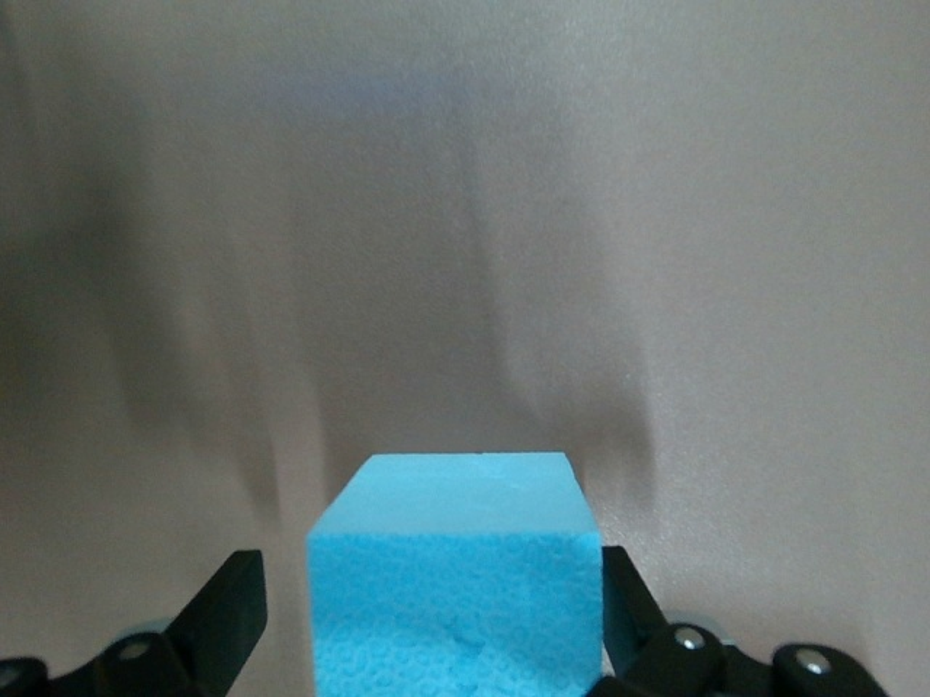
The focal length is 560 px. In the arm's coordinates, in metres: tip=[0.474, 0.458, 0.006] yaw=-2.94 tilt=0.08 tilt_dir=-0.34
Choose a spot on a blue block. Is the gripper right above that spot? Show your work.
Blue block: at (454, 569)
Spot straight below the gripper: (431, 555)
Offset right in the image ~ 0.011 m
Offset up in the image ~ 0.020 m (as if seen from straight overhead; perspective puts the point's pixel below the landing spot)
Image right, in the arm's axes = (cos(yaw), sin(yaw)) = (cos(-2.94), sin(-2.94)) = (-0.980, -0.200)
Image up, in the arm's axes = (-sin(yaw), cos(yaw)) = (0.200, -0.980)
Move = offset right * image right + offset up * image up = 0.011 * (-0.980, -0.200) + 0.020 * (0.200, -0.980) = (-0.007, -0.022) m
New position = tip + move = (0.474, 0.458) + (-0.007, -0.022) = (0.467, 0.436) m
Length of the move = sqrt((-0.007)**2 + (-0.022)**2) = 0.023 m
Lined up (within 0.02 m)? 0.023 >= 0.02, so no
